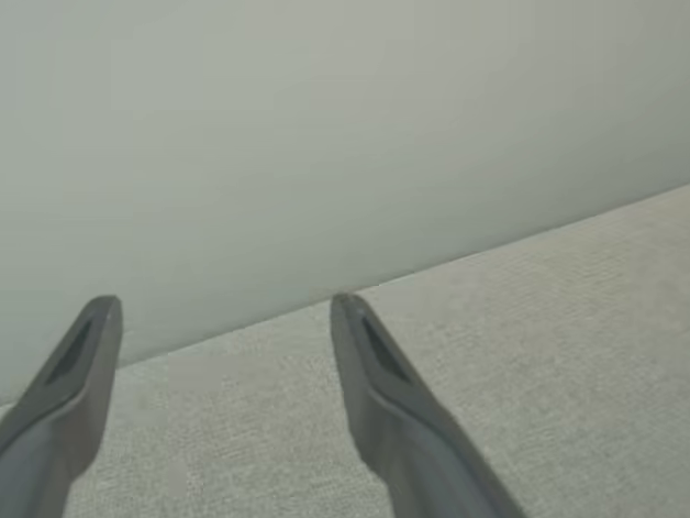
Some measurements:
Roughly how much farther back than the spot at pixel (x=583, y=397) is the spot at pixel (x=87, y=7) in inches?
2.7 in
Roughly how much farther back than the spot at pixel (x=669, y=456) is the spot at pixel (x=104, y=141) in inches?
6.0 in
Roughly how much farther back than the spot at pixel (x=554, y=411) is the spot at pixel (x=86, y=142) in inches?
5.1 in
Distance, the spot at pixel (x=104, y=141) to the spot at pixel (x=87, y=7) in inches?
4.0 in
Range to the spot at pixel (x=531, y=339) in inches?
12.6 in
